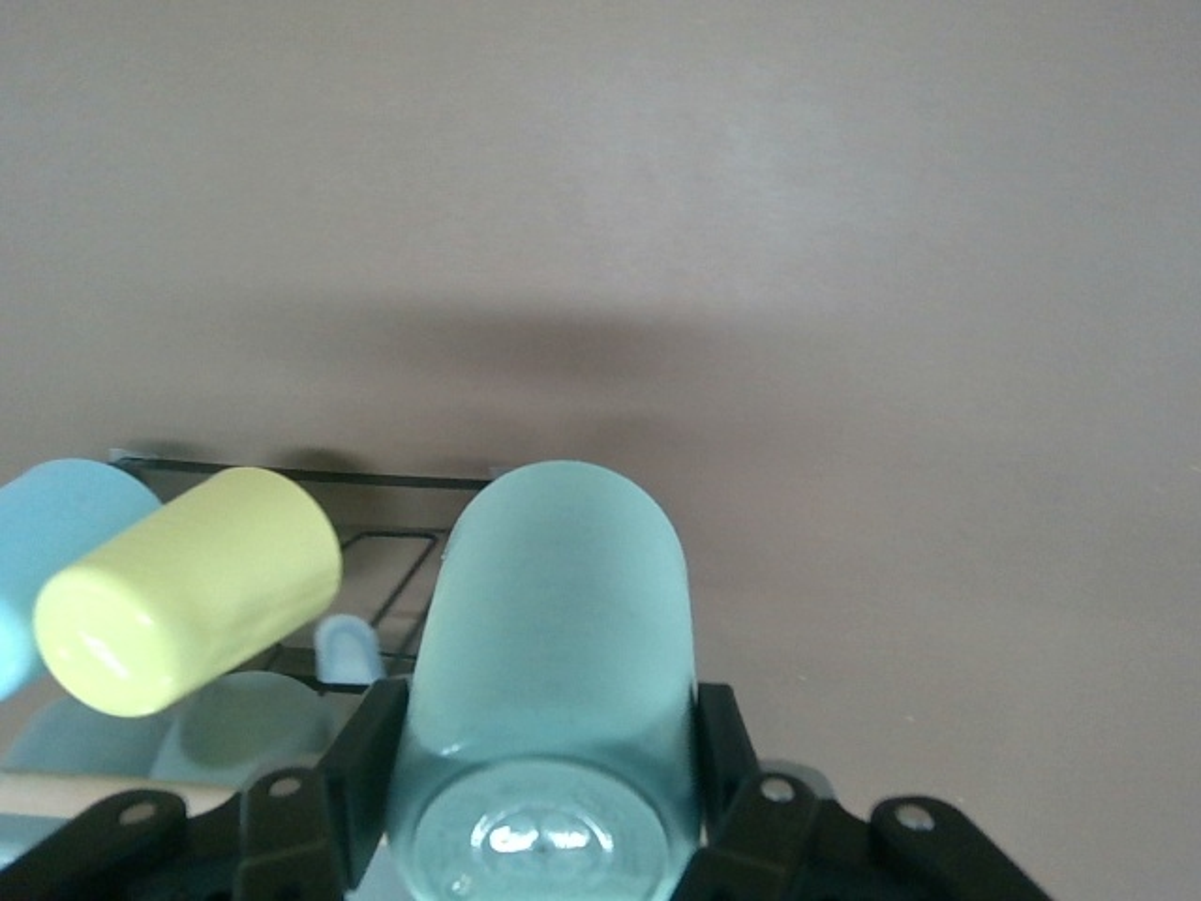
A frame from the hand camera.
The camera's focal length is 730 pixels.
The physical width of the bare rack peg located at (342, 648) comes out to 3.0 cm.
The camera sees the yellow cup located at (190, 588) at a depth of 24.6 cm.
